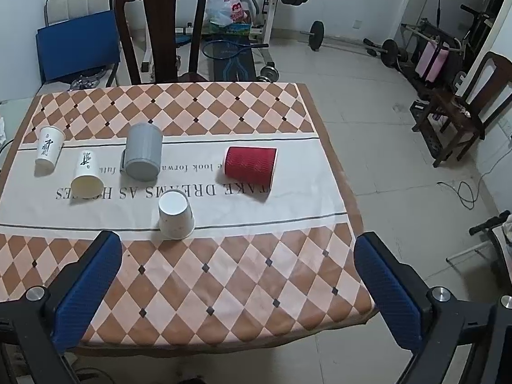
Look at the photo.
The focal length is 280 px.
Q: If you had to point to where the white paper cup at (174, 209) is, would you point right or left of centre?
A: right
B: left
A: B: left
Q: Would the white paper cup at (174, 209) have to move rightward in the picture to reach its centre?
A: yes
B: no
A: A: yes
